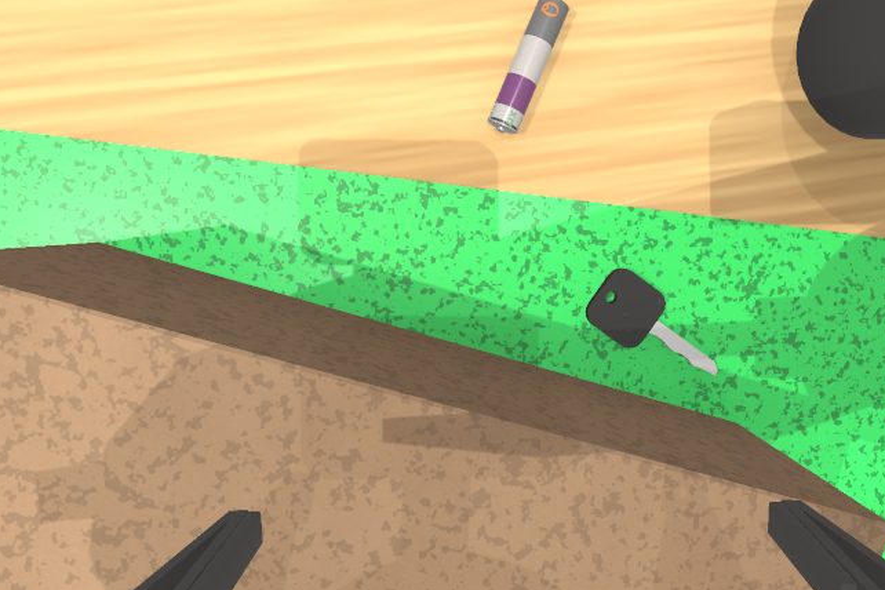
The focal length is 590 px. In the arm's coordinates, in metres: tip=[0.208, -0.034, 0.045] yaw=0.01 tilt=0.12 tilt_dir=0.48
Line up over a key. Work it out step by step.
Key: at (637, 316)
Spot straight below the gripper: (487, 429)
Offset right in the picture: about 0.059 m
Offset up in the picture: about 0.011 m
Picture right, in the arm's axes = (cos(yaw), sin(yaw)) = (cos(0.01), sin(0.01)) = (1.000, 0.010)
Picture up, in the arm's axes = (-sin(yaw), cos(yaw)) = (-0.010, 1.000)
Move = offset right * picture right + offset up * picture up = 0.059 * (1.000, 0.010) + 0.011 * (-0.010, 1.000) = (0.059, 0.012) m
New position = tip + move = (0.208, -0.034) + (0.059, 0.012) = (0.267, -0.022) m
Length of the move = sqrt(0.059^2 + 0.012^2) = 0.060 m
Lined up before the move (within 0.02 m)? 0.060 >= 0.02, so no
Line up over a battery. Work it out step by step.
Battery: at (528, 64)
Spot straight below the gripper: (487, 429)
Offset right in the picture: about 0.022 m
Offset up in the picture: about 0.095 m
Picture right, in the arm's axes = (cos(yaw), sin(yaw)) = (cos(0.01), sin(0.01)) = (1.000, 0.010)
Picture up, in the arm's axes = (-sin(yaw), cos(yaw)) = (-0.010, 1.000)
Move = offset right * picture right + offset up * picture up = 0.022 * (1.000, 0.010) + 0.095 * (-0.010, 1.000) = (0.021, 0.095) m
New position = tip + move = (0.208, -0.034) + (0.021, 0.095) = (0.229, 0.061) m
Length of the move = sqrt(0.021^2 + 0.095^2) = 0.097 m
Lined up before the move (within 0.02 m)? 0.097 >= 0.02, so no
